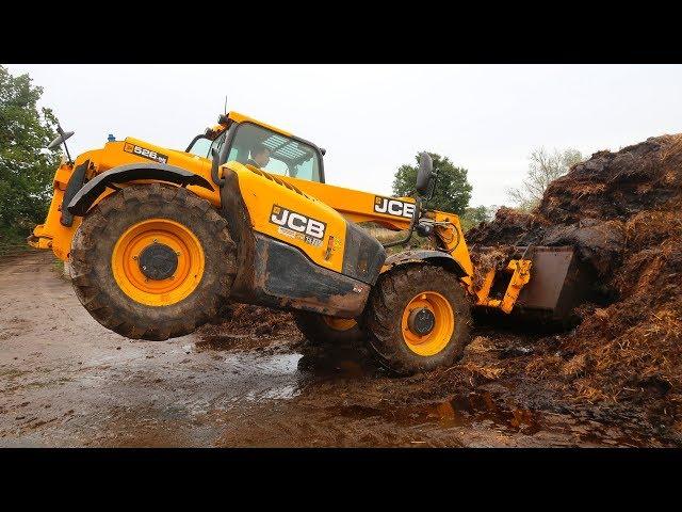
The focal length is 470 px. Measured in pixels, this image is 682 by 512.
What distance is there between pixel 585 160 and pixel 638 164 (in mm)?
826

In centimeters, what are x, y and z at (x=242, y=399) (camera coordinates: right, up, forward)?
(-80, -117, 386)

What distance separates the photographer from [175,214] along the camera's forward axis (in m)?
3.43

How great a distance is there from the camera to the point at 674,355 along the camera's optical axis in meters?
3.83

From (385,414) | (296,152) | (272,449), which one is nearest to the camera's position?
(272,449)

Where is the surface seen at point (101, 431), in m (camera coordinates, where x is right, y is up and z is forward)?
(-1.59, -1.17, 3.16)

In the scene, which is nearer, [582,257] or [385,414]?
[385,414]

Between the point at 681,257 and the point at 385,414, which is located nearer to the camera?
the point at 385,414

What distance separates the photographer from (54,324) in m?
7.35

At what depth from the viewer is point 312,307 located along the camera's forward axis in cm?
398

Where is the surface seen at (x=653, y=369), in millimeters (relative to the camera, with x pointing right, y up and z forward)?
(2449, -889, 3717)

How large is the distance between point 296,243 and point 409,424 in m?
1.63

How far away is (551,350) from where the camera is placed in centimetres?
512

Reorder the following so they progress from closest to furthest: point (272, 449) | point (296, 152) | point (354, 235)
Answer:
point (272, 449) → point (354, 235) → point (296, 152)

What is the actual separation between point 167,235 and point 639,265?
16.3ft

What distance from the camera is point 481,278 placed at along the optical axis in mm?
5871

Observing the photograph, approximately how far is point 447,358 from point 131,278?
2954 mm

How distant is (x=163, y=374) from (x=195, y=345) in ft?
4.97

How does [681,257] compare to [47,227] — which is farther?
[681,257]

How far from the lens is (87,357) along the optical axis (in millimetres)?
5379

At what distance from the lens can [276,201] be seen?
3826 millimetres

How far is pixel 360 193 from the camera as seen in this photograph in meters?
5.12

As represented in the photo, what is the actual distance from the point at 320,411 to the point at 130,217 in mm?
1962
